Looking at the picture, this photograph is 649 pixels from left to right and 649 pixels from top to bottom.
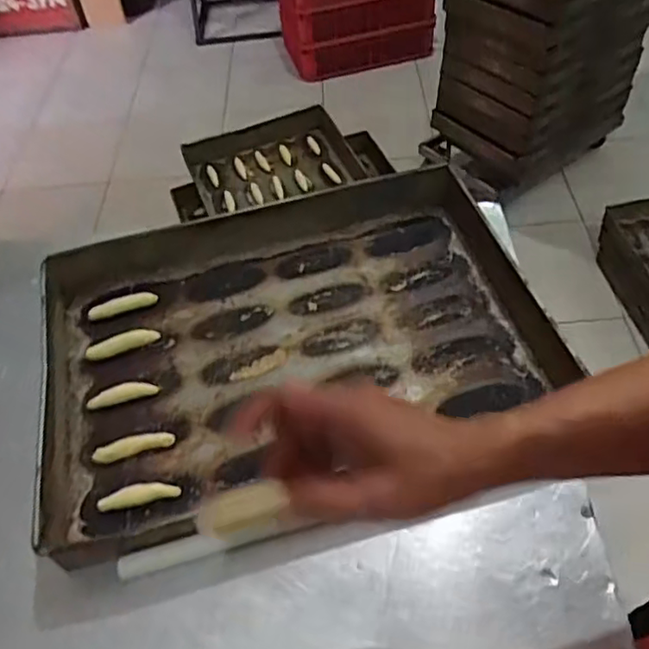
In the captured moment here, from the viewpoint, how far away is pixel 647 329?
161.1 cm

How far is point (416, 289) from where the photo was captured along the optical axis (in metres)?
0.736

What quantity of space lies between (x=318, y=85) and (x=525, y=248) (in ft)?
3.897

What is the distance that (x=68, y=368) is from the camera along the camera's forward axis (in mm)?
700

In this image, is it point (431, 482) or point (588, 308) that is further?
point (588, 308)

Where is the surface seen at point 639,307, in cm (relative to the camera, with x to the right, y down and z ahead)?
(80.5, -4.3, 162.5)

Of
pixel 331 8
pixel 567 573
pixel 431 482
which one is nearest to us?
pixel 431 482

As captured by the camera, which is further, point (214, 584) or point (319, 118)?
point (319, 118)

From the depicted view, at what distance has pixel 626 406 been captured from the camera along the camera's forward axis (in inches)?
15.24

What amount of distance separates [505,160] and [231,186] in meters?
0.829

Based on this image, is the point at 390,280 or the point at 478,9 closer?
the point at 390,280

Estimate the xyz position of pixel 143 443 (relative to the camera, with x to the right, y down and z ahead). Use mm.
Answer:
(-177, 116, 623)

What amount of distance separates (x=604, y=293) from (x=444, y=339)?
46.74 inches

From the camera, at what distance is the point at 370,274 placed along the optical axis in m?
0.757

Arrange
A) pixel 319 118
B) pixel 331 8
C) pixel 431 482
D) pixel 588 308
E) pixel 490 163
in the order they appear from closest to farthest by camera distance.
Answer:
1. pixel 431 482
2. pixel 319 118
3. pixel 588 308
4. pixel 490 163
5. pixel 331 8

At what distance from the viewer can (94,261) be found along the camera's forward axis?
75.9 cm

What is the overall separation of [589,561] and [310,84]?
243.3 centimetres

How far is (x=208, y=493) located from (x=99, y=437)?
0.137 meters

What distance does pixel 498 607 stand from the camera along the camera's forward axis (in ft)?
1.706

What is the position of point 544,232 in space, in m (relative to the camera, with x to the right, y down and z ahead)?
(0.645, -0.270, 1.866)

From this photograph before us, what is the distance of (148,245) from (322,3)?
1941mm

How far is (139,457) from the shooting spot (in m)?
0.628

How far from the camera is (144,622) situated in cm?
53.4
